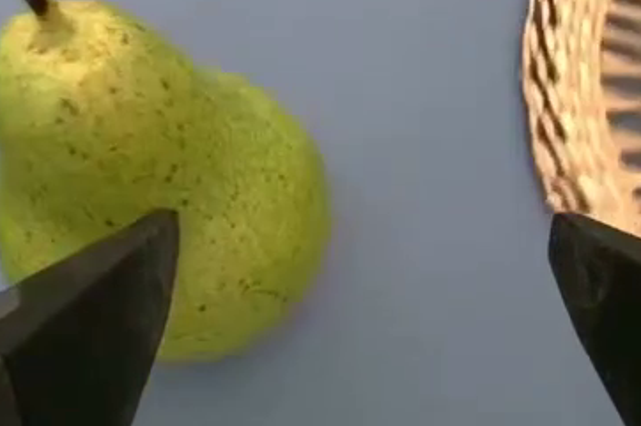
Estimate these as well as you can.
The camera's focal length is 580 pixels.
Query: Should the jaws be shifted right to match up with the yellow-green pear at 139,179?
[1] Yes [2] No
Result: 2
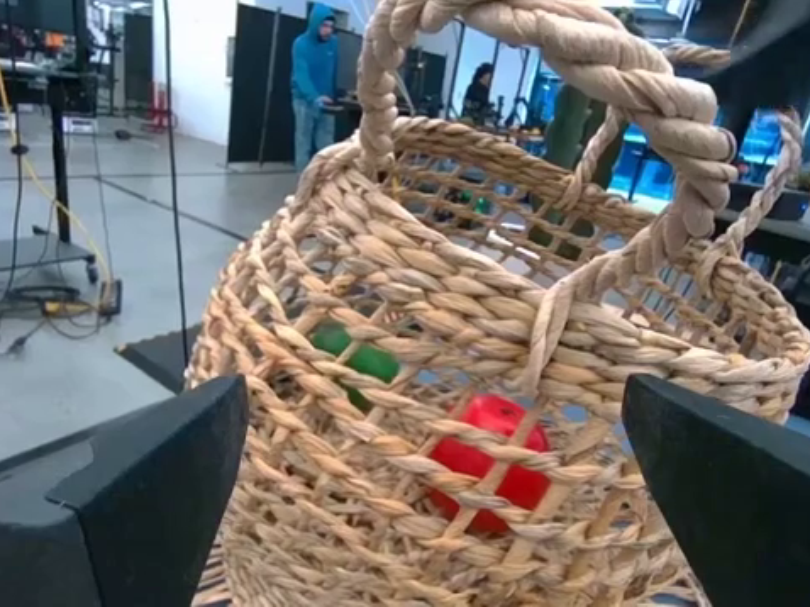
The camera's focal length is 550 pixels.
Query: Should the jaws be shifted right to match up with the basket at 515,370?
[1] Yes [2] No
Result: 1
